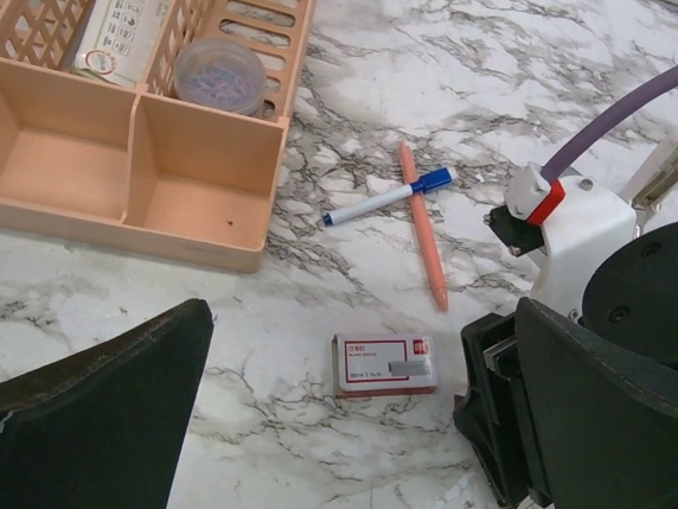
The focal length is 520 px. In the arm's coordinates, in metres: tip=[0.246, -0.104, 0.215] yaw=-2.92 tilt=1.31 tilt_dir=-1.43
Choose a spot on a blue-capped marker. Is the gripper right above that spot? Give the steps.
Blue-capped marker: pixel (435, 179)
Where the gripper would land: (283, 403)
Offset right in the image: about 0.101 m
Offset up in the image: about 0.165 m
Image right, in the arm's axes = (cos(yaw), sin(yaw)) = (cos(-2.92), sin(-2.92)) = (-0.976, -0.220)
Image up, in the arm's axes = (-sin(yaw), cos(yaw)) = (0.220, -0.976)
Move = offset right * image right + offset up * image up = 0.101 * (-0.976, -0.220) + 0.165 * (0.220, -0.976) = (-0.062, -0.183) m
Target = tip + move = (0.246, -0.104) + (-0.062, -0.183) = (0.184, -0.287) m
Distance to move = sqrt((-0.062)^2 + (-0.183)^2) = 0.193 m
Lined up (within 0.02 m)? 0.193 >= 0.02, so no
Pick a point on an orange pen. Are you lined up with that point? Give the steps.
Orange pen: pixel (421, 218)
Where the gripper would land: (283, 403)
Offset right in the image: about 0.093 m
Offset up in the image: about 0.137 m
Image right, in the arm's axes = (cos(yaw), sin(yaw)) = (cos(-2.92), sin(-2.92)) = (-0.976, -0.220)
Image up, in the arm's axes = (-sin(yaw), cos(yaw)) = (0.220, -0.976)
Move = offset right * image right + offset up * image up = 0.093 * (-0.976, -0.220) + 0.137 * (0.220, -0.976) = (-0.061, -0.154) m
Target = tip + move = (0.246, -0.104) + (-0.061, -0.154) = (0.185, -0.258) m
Distance to move = sqrt((-0.061)^2 + (-0.154)^2) = 0.166 m
Lined up (within 0.02 m)? 0.166 >= 0.02, so no
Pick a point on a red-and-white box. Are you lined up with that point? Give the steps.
Red-and-white box: pixel (383, 364)
Where the gripper would land: (283, 403)
Offset right in the image: about 0.062 m
Offset up in the image: about 0.024 m
Image right, in the arm's axes = (cos(yaw), sin(yaw)) = (cos(-2.92), sin(-2.92)) = (-0.976, -0.220)
Image up, in the arm's axes = (-sin(yaw), cos(yaw)) = (0.220, -0.976)
Move = offset right * image right + offset up * image up = 0.062 * (-0.976, -0.220) + 0.024 * (0.220, -0.976) = (-0.055, -0.037) m
Target = tip + move = (0.246, -0.104) + (-0.055, -0.037) = (0.191, -0.141) m
Distance to move = sqrt((-0.055)^2 + (-0.037)^2) = 0.066 m
Lined up (within 0.02 m)? 0.066 >= 0.02, so no
